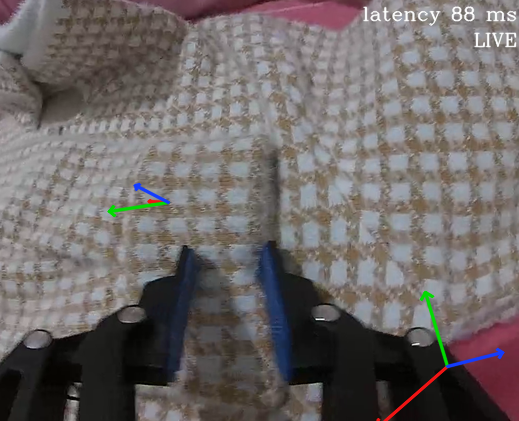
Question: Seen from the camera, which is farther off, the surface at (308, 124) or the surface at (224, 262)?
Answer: surface at (308, 124)

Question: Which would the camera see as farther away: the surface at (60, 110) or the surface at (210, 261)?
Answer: surface at (60, 110)

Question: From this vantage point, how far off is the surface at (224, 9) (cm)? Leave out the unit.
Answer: 22.8

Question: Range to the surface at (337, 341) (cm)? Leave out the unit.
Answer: 7.3

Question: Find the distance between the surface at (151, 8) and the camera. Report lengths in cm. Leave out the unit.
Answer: 18.1

